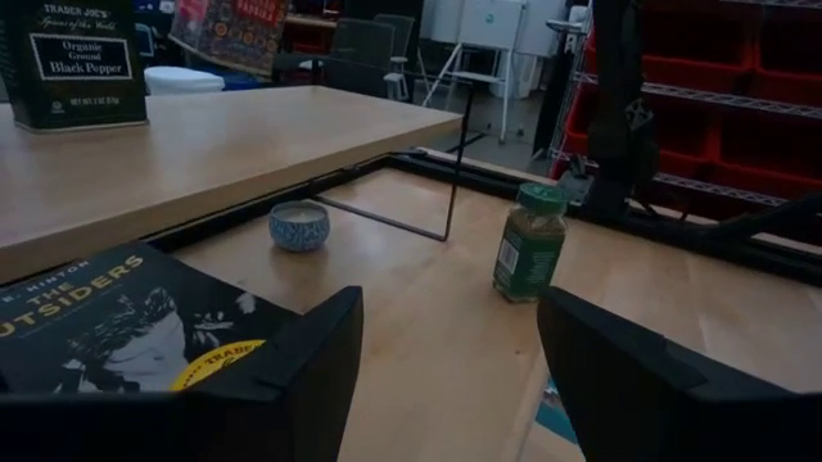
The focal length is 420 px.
Prompt: Relative to the book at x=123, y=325, is steering to the right a move toward or away from it?
Response: Away from

Prompt: Shifting the gripper to the camera's left: is that moving closer to the book?
Response: Yes

